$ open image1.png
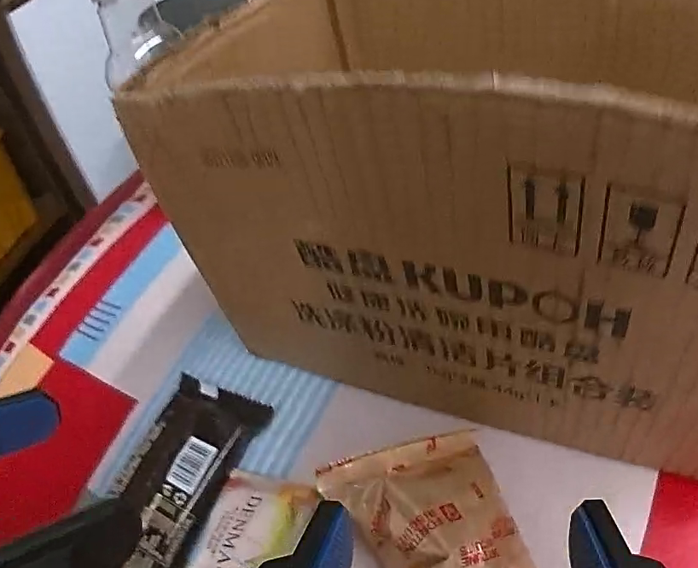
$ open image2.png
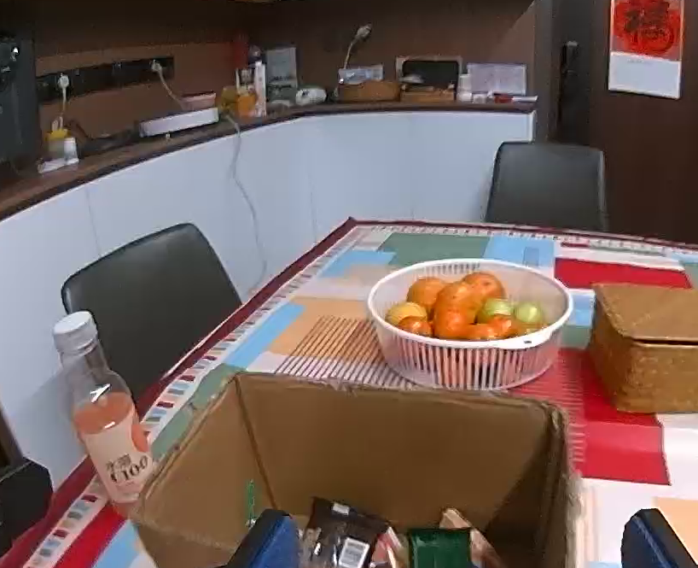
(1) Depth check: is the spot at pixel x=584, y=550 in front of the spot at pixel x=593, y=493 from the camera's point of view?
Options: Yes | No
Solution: Yes
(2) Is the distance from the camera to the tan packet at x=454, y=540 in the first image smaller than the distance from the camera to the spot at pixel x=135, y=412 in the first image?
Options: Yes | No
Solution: Yes
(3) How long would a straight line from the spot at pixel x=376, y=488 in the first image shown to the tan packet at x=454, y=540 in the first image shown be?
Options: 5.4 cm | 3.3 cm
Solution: 3.3 cm
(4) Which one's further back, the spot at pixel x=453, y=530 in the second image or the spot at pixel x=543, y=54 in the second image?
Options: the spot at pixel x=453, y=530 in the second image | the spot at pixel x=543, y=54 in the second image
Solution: the spot at pixel x=543, y=54 in the second image
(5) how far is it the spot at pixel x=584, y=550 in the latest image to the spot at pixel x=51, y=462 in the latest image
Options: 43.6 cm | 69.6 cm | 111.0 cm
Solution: 111.0 cm
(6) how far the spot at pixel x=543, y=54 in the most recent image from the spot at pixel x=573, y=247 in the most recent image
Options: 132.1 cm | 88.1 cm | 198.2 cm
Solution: 132.1 cm
